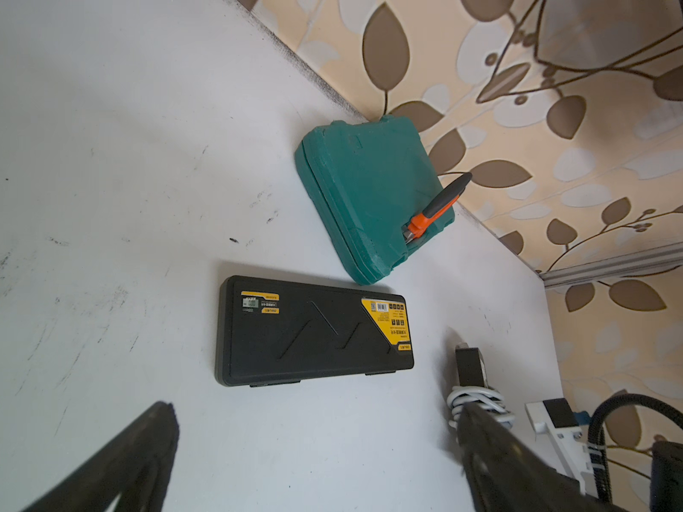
Query: Say whether the yellow label at (387,313) is less than 600 mm from the pincer tips.
a. Yes
b. No
Result: a. Yes
Query: Find how much the green case at (367,173) is above or below the end effector axis, per the wrist camera. Roughly is fine.
Result: 10 mm up
Query: Side offset from my fingertips to the green case at (367,173)?
a. 64 mm left
b. 64 mm right
Result: b. 64 mm right
Query: Is the black case at (310,333) less than 300 mm from where the fingers end?
a. No
b. Yes
Result: b. Yes
Query: What is the projected distance from the fingertips to the green case at (367,173) along the approach direction?
a. 307 mm
b. 166 mm
Result: a. 307 mm
